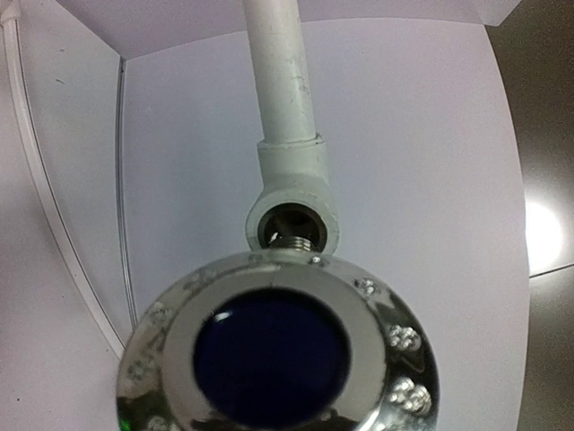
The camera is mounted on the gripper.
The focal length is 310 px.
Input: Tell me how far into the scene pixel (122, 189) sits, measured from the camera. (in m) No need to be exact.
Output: 0.64 metres
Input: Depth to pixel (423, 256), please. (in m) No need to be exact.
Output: 0.59 metres
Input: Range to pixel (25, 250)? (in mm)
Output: 330 millimetres
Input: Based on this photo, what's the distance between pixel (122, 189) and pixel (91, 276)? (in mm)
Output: 231 millimetres
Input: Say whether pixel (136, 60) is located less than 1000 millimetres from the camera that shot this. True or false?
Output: true
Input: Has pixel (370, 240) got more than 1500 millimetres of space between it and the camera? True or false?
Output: false
